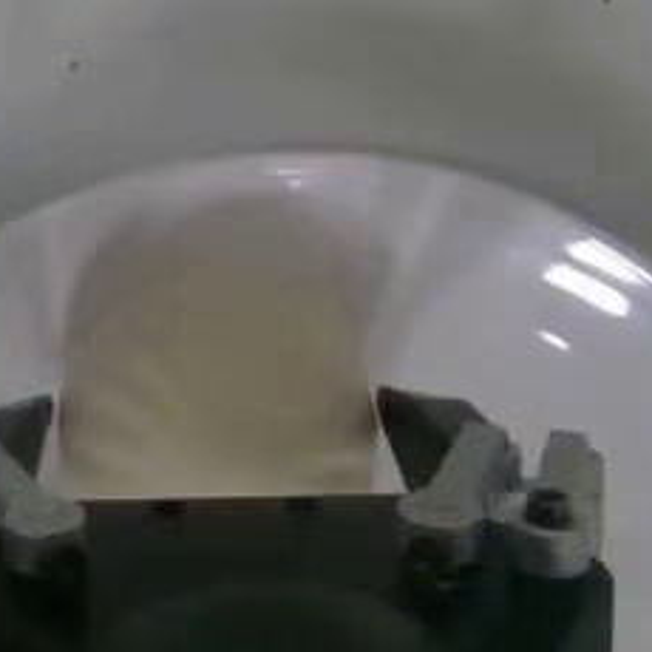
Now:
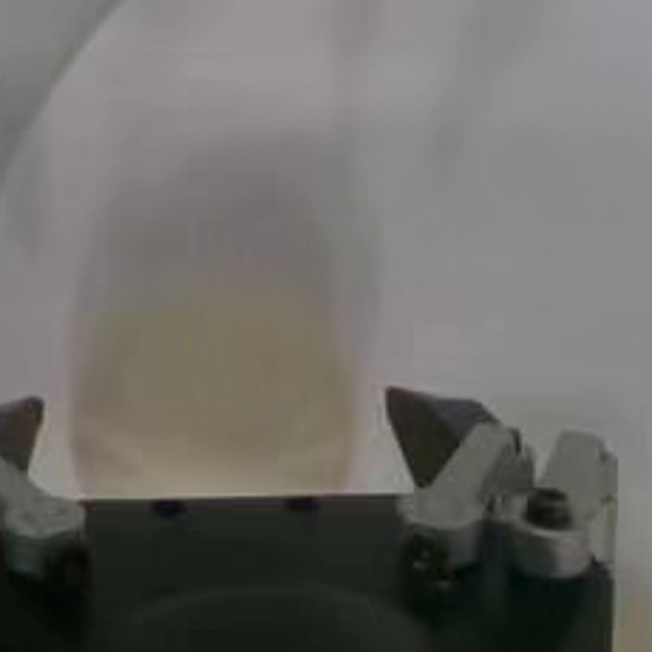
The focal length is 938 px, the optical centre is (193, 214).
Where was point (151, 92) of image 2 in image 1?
out of view
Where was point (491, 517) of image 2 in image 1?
on the gripper
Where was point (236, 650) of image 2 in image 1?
on the gripper
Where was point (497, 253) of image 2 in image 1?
hidden
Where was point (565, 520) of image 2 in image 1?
on the gripper
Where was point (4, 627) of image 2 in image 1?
on the gripper
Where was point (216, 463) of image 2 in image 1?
out of view
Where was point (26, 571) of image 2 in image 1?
on the gripper
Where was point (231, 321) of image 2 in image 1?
out of view
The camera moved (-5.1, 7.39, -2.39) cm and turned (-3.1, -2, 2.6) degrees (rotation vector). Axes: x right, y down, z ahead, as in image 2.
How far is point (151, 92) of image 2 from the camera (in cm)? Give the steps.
Match in image 1: out of view, so can't triangulate
Depth ~ 26.2 cm
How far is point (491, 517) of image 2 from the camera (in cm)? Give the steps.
Match in image 1: it moves with the camera, so can't triangulate
Depth ~ 15.8 cm
